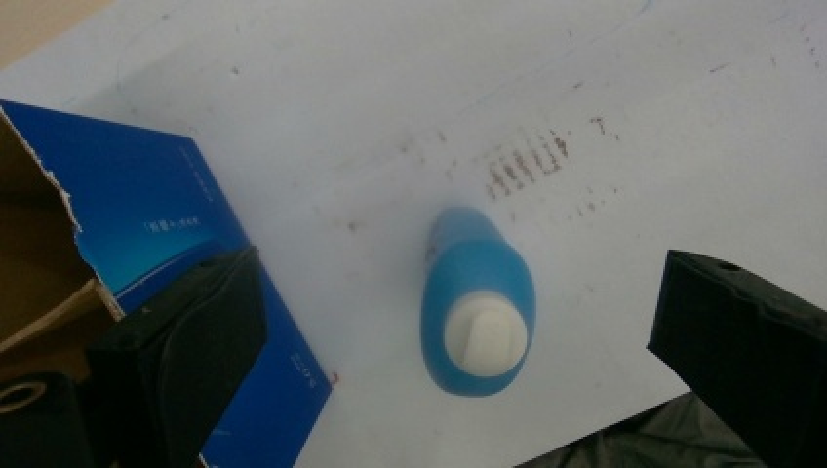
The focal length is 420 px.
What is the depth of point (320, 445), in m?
0.377
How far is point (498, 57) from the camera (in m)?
0.326
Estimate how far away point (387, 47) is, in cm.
32.9
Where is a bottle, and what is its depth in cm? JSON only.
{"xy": [476, 297], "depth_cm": 16.7}
